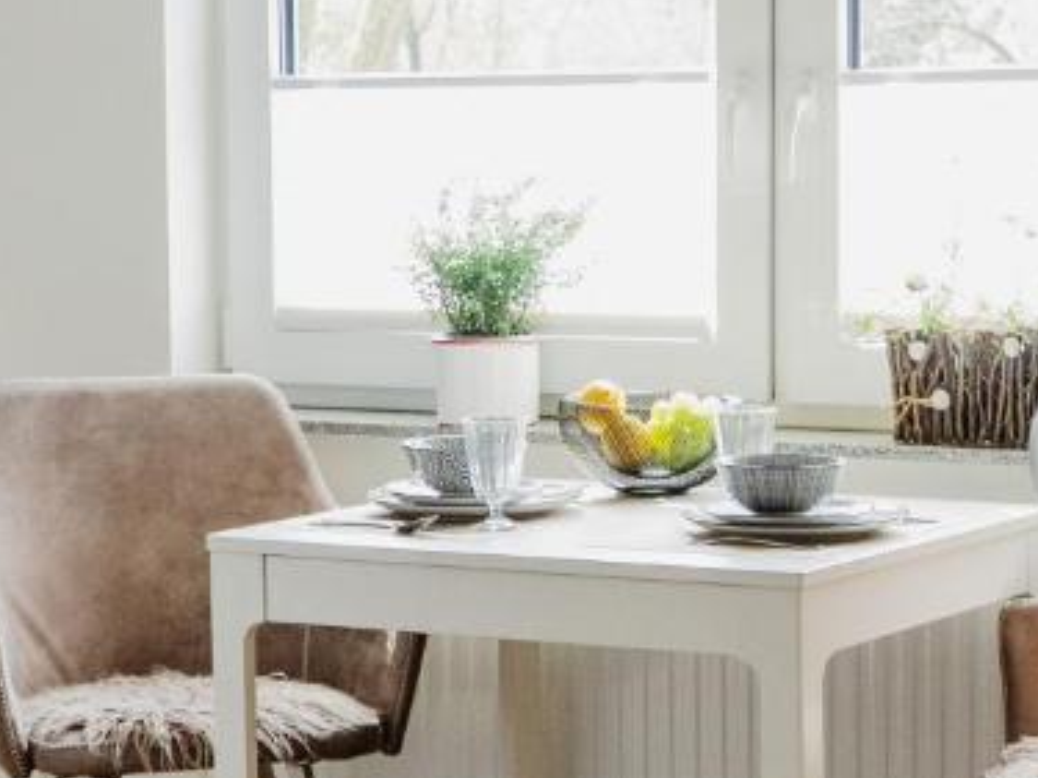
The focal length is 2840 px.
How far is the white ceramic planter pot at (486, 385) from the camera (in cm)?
406.6
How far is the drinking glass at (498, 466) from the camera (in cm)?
368.0
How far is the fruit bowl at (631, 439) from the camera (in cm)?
390.4
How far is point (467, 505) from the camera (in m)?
3.756
